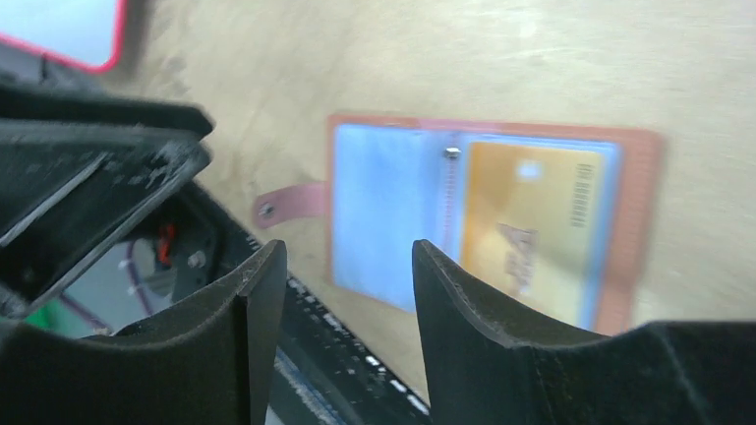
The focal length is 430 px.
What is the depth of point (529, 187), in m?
0.182
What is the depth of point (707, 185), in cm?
14.6
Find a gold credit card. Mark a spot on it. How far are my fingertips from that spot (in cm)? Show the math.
Where the fingertips would meet: pixel (348, 248), depth ≈ 15.0 cm
Gold credit card: pixel (534, 185), depth ≈ 18.0 cm
Ahead = object depth - fingertip depth = 18.0 - 15.0 = 3.0 cm
Right of the fingertips ≈ 7.8 cm
Down from the fingertips ≈ -2.3 cm
Straight-line distance = √(ahead² + right² + down²) = √(3.0² + 7.8² + (-2.3)²) = 8.7 cm
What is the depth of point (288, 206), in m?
0.287
